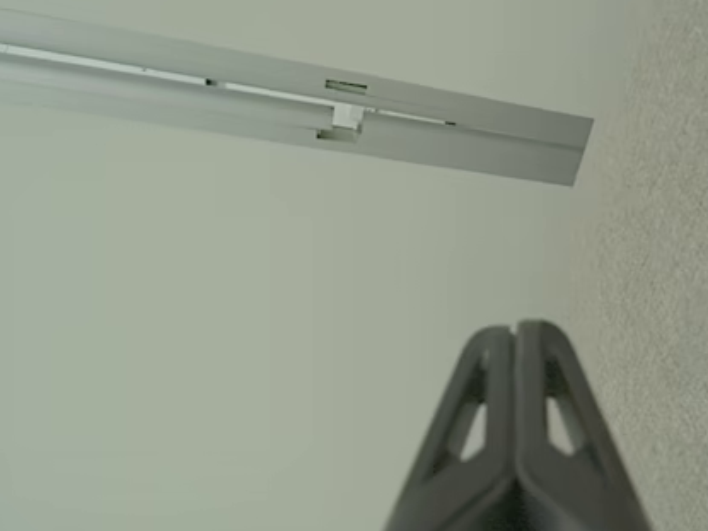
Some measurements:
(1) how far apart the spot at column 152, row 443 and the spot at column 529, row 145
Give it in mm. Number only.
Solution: 546
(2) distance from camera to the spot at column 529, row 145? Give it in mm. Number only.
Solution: 765
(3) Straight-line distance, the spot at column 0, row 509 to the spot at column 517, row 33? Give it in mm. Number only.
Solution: 818
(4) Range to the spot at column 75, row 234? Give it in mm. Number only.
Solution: 842
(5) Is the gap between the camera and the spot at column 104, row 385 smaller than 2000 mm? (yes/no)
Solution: Yes
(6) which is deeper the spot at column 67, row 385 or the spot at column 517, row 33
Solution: spot at column 67, row 385
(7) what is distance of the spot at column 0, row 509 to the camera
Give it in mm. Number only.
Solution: 1064
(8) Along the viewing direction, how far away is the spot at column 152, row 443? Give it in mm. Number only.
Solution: 996
